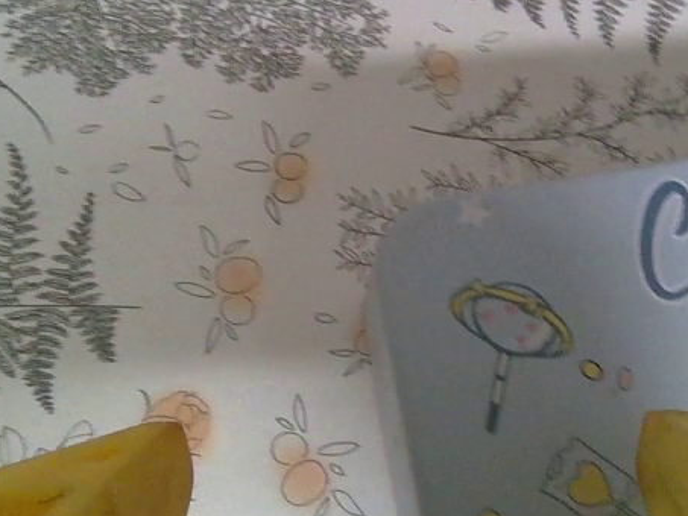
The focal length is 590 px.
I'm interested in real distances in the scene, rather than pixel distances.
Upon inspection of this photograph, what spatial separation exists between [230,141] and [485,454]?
0.127 meters

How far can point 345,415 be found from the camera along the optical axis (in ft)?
0.564

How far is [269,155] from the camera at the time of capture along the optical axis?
18.6 centimetres

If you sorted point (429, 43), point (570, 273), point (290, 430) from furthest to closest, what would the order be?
point (429, 43) → point (290, 430) → point (570, 273)

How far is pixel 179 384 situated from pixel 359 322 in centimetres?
5.3

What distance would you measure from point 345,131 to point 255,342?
7.1 cm

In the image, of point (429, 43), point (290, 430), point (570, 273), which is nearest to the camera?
point (570, 273)

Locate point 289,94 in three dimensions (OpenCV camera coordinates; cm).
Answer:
(-1.7, -5.3, 19.0)

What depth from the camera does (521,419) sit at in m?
0.099

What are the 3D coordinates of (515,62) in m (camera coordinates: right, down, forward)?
(0.059, -0.067, 0.196)

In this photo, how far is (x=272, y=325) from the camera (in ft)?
0.578

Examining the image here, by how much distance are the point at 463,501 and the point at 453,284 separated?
0.116ft

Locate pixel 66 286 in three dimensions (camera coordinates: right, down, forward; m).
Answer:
(-0.079, 0.008, 0.176)

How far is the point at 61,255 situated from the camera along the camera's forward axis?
0.584 feet

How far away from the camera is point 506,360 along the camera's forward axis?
10.0cm

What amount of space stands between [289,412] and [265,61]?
110 millimetres

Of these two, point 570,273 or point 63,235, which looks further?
point 63,235

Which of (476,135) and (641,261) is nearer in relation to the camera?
(641,261)

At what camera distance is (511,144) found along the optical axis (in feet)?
0.623

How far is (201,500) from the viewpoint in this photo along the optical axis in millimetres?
166

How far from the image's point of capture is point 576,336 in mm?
102

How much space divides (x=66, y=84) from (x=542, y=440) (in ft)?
0.563

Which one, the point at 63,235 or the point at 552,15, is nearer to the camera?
the point at 63,235
